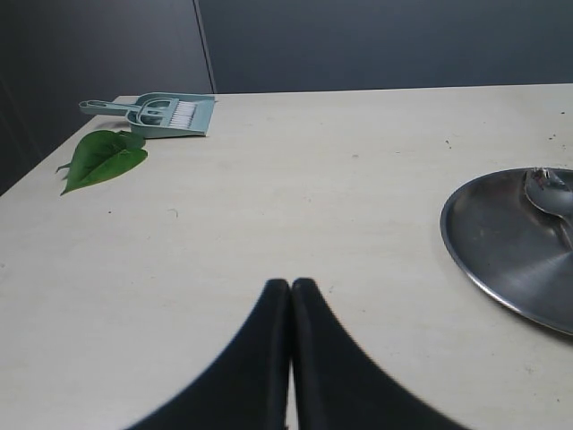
Give the depth of the plate near column 502, row 250 relative to the camera. Use a full sentence. Answer: In camera coordinates, the plate near column 502, row 250 has a depth of 36.2 cm.
Give the depth of the brush near column 165, row 112 relative to the camera. Use a full sentence. Answer: In this image, the depth of the brush near column 165, row 112 is roughly 62.8 cm.
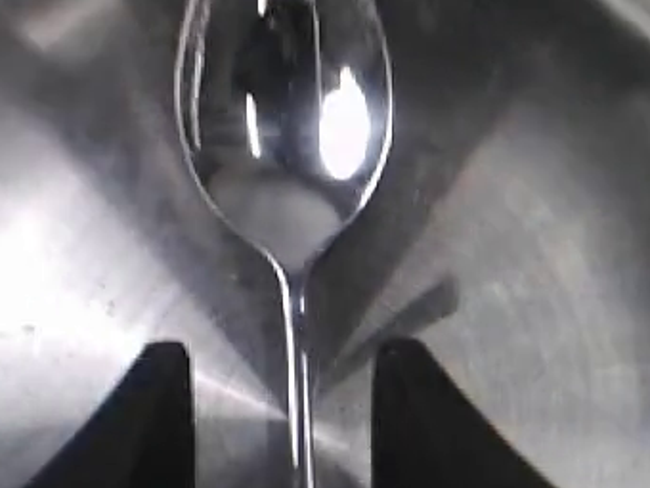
Give the depth of the spoon near column 283, row 127 relative to the camera. Use a full sentence. Answer: In camera coordinates, the spoon near column 283, row 127 has a depth of 16.9 cm.
Give the depth of the plate near column 578, row 244 relative to the camera. Use a full sentence. Answer: In this image, the depth of the plate near column 578, row 244 is roughly 18.9 cm.
